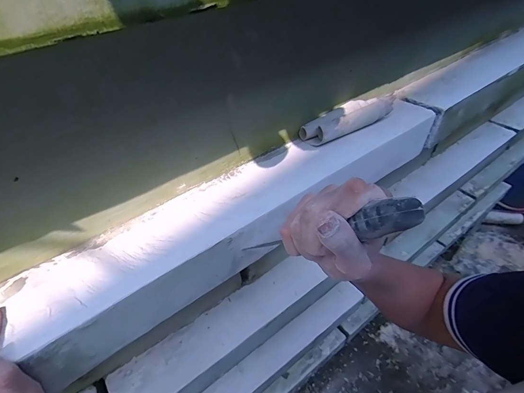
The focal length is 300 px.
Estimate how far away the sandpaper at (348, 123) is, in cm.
43.4
